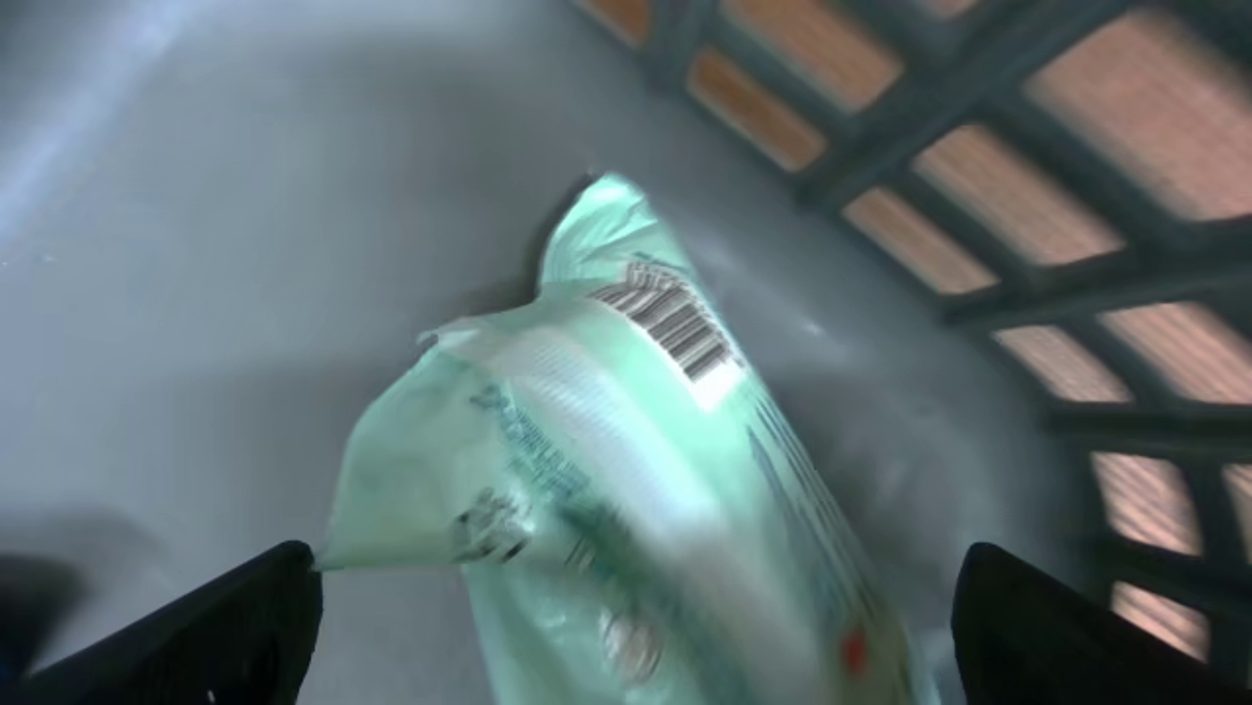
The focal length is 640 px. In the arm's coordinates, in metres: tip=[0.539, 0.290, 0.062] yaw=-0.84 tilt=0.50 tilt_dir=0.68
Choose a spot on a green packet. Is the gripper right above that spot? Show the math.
Green packet: at (576, 459)
Where the gripper would land: (619, 537)
Error right in the picture: about -0.009 m
Error up in the picture: about 0.014 m
Picture right, in the arm's axes = (cos(yaw), sin(yaw)) = (cos(-0.84), sin(-0.84)) = (0.667, -0.745)
Picture up, in the arm's axes = (-sin(yaw), cos(yaw)) = (0.745, 0.667)
Move = error right * picture right + error up * picture up = -0.009 * (0.667, -0.745) + 0.014 * (0.745, 0.667) = (0.004, 0.016) m
Target = tip + move = (0.539, 0.290) + (0.004, 0.016) = (0.543, 0.306) m
Length of the move = sqrt(0.004^2 + 0.016^2) = 0.016 m
Lined up (within 0.02 m)? 0.016 < 0.02, so yes
